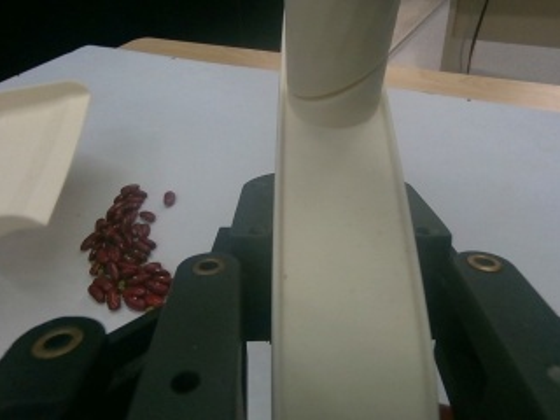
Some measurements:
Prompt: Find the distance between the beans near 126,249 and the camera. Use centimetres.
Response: Its depth is about 26.6 centimetres.

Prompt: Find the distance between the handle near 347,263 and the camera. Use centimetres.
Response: Its depth is about 7.3 centimetres.

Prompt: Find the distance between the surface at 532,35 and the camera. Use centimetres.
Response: Its depth is about 120.0 centimetres.

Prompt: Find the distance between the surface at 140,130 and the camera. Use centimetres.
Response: Its depth is about 39.9 centimetres.

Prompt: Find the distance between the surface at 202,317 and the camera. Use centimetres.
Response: Its depth is about 6.1 centimetres.

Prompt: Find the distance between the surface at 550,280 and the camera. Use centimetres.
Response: Its depth is about 20.7 centimetres.

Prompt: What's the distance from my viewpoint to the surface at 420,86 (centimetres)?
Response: Looks like 43.0 centimetres.

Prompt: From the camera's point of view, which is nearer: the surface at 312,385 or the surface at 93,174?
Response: That's the surface at 312,385.

